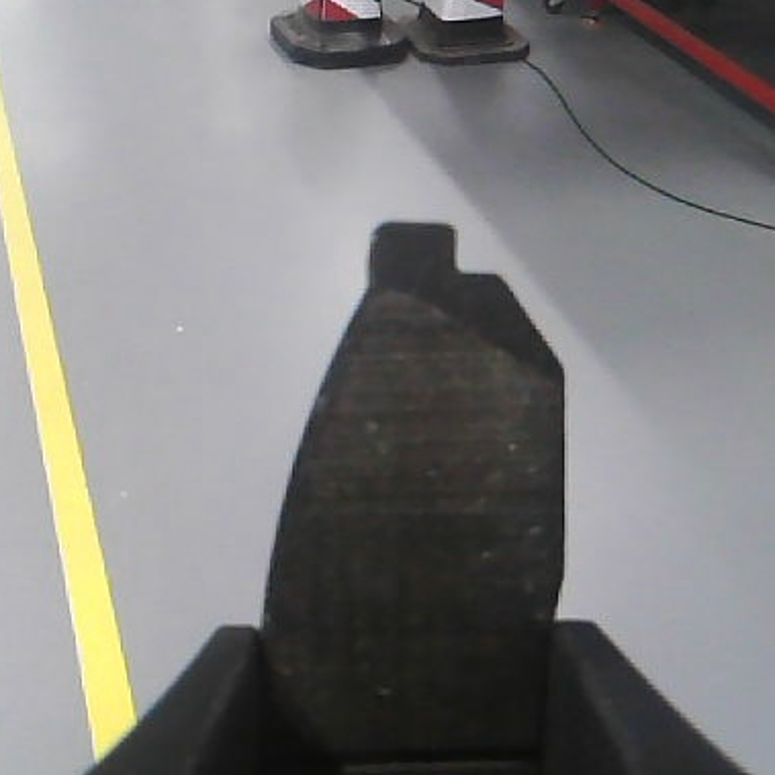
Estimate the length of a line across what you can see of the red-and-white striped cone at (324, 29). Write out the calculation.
Actual size ~ 38.4 cm
Edge pixels: (270, 29), (399, 29)
Size in the image = 399 - 270 = 129 px
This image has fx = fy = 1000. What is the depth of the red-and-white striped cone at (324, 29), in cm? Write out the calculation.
Depth = focal length * actual size / size in the image = 1000 * 38.4 / 129 = 297.7 cm
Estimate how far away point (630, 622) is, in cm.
143.5
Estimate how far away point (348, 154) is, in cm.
252.2
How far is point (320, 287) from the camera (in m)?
2.049
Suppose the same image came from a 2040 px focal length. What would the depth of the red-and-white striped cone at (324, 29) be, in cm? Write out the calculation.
Depth = focal length * actual size / size in the image = 2040 * 38.4 / 129 = 607.3 cm
